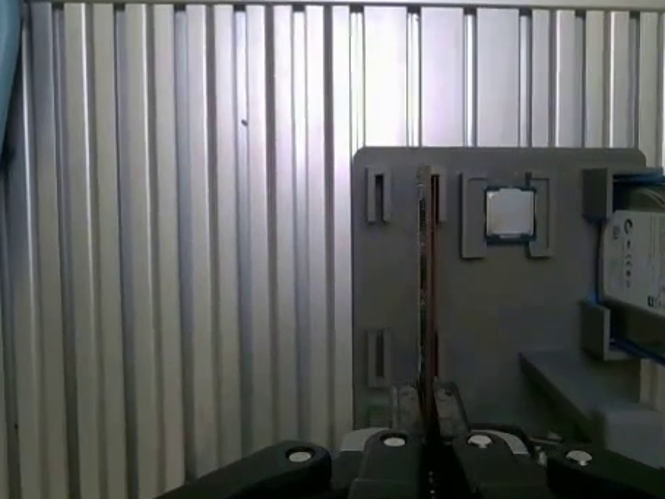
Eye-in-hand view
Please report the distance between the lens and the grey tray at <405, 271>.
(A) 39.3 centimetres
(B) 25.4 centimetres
A
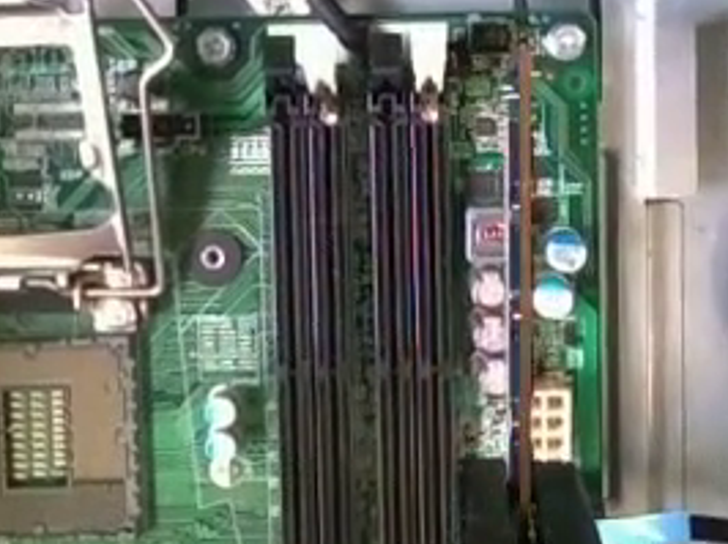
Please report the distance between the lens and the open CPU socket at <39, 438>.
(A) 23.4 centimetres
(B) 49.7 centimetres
A
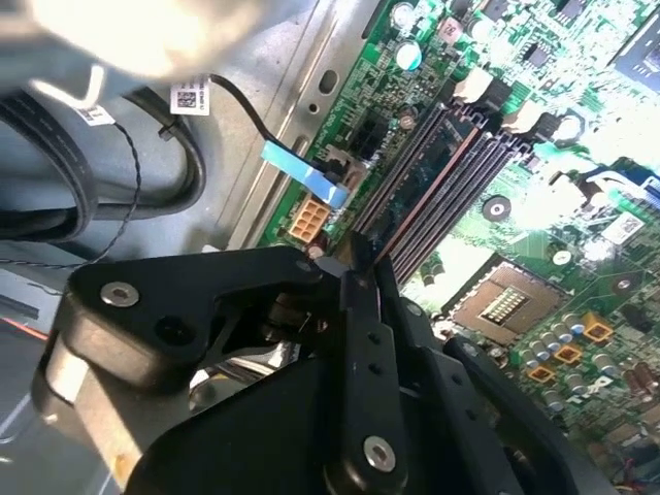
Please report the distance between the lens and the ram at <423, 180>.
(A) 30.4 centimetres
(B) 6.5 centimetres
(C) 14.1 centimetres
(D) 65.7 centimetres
C
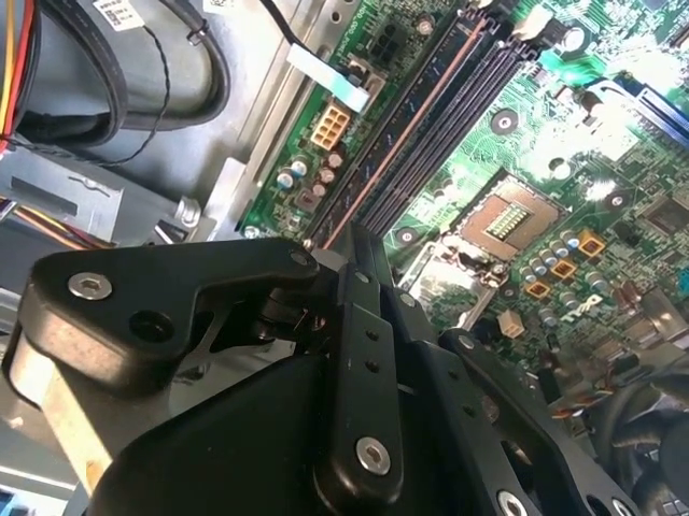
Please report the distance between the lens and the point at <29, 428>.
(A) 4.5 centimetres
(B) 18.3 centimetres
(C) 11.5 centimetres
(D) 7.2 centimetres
D
